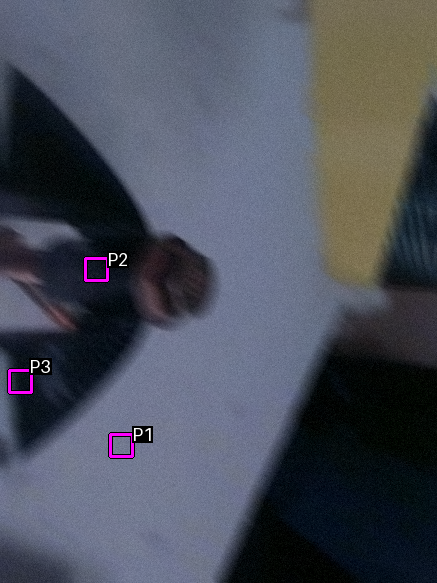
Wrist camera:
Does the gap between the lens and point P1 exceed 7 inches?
Yes
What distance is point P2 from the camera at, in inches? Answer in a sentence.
Point P2 sits 4.7 inches from the camera.
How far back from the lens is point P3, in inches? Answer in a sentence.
Relative to the camera, point P3 sits at a depth of 3.3 inches.
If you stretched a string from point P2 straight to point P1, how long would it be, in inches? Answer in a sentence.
distance from point P2 to point P1 is roughly 8.0 inches
